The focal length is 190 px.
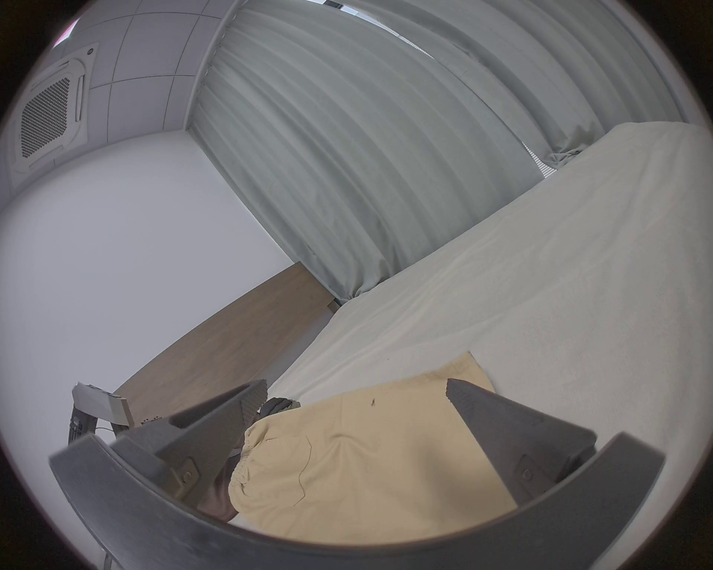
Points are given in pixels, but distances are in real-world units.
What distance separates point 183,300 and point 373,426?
116.1 centimetres

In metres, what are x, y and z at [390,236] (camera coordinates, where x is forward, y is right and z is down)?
(1.073, 0.199, -0.278)

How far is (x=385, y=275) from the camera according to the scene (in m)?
1.161

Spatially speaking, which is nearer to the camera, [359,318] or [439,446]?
[439,446]

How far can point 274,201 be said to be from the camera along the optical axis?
4.116 ft

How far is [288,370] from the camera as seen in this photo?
868 mm

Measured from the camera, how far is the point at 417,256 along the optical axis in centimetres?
103.1

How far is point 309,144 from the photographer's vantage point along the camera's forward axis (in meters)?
0.956

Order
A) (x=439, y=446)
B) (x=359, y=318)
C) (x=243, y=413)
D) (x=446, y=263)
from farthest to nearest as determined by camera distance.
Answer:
1. (x=359, y=318)
2. (x=446, y=263)
3. (x=439, y=446)
4. (x=243, y=413)

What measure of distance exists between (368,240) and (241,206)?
1.112 meters

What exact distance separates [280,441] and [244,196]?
163.5cm

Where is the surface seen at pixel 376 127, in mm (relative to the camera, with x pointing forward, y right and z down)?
(764, 100, -765)

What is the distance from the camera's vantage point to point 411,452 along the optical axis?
15.4 centimetres

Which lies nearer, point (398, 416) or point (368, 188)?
point (398, 416)

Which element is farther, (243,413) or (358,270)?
(358,270)

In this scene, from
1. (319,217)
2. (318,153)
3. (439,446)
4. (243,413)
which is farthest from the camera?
(319,217)

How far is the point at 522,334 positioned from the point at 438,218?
0.813 metres

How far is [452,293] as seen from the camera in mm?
447

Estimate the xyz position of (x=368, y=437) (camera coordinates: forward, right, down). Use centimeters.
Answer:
(20.1, 1.7, 18.9)

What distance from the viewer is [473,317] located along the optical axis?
1.032 feet

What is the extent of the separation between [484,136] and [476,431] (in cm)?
101.0

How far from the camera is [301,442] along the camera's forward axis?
0.251 meters

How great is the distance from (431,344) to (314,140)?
3.874 feet
